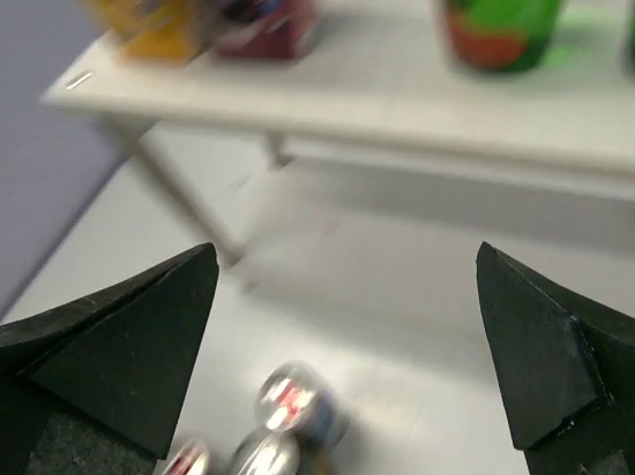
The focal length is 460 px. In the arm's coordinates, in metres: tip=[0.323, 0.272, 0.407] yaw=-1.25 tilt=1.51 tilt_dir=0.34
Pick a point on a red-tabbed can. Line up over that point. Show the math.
Red-tabbed can: at (296, 404)
Spot straight below the gripper: (435, 444)
Error right in the picture ≈ -0.108 m
Error up in the picture ≈ 0.016 m
Picture right, in the arm's axes = (cos(yaw), sin(yaw)) = (cos(-1.25), sin(-1.25)) = (0.315, -0.949)
Picture up, in the arm's axes = (-sin(yaw), cos(yaw)) = (0.949, 0.315)
Move = error right × picture right + error up × picture up = -0.108 × (0.315, -0.949) + 0.016 × (0.949, 0.315) = (-0.019, 0.108) m
Goal = tip + move = (0.323, 0.272) + (-0.019, 0.108) = (0.304, 0.380) m
Distance to move = √((-0.019)² + 0.108²) = 0.110 m
Already lined up (within 0.02 m)? 0.110 ≥ 0.02, so no
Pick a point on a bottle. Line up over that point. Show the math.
Bottle: at (506, 29)
Spot straight below the gripper: (435, 444)
Error right in the picture ≈ 0.076 m
Error up in the picture ≈ 0.133 m
Picture right, in the arm's axes = (cos(yaw), sin(yaw)) = (cos(-1.25), sin(-1.25)) = (0.315, -0.949)
Picture up, in the arm's axes = (-sin(yaw), cos(yaw)) = (0.949, 0.315)
Move = error right × picture right + error up × picture up = 0.076 × (0.315, -0.949) + 0.133 × (0.949, 0.315) = (0.150, -0.030) m
Goal = tip + move = (0.323, 0.272) + (0.150, -0.030) = (0.473, 0.242) m
Distance to move = √(0.150² + (-0.030)²) = 0.153 m
Already lined up (within 0.02 m)? 0.153 ≥ 0.02, so no
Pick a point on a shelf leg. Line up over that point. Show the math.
Shelf leg: at (162, 176)
Spot straight below the gripper: (435, 444)
Error right in the picture ≈ -0.232 m
Error up in the picture ≈ 0.207 m
Picture right, in the arm's axes = (cos(yaw), sin(yaw)) = (cos(-1.25), sin(-1.25)) = (0.315, -0.949)
Picture up, in the arm's axes = (-sin(yaw), cos(yaw)) = (0.949, 0.315)
Move = error right × picture right + error up × picture up = -0.232 × (0.315, -0.949) + 0.207 × (0.949, 0.315) = (0.123, 0.285) m
Goal = tip + move = (0.323, 0.272) + (0.123, 0.285) = (0.446, 0.557) m
Distance to move = √(0.123² + 0.285²) = 0.310 m
Already lined up (within 0.02 m)? 0.310 ≥ 0.02, so no
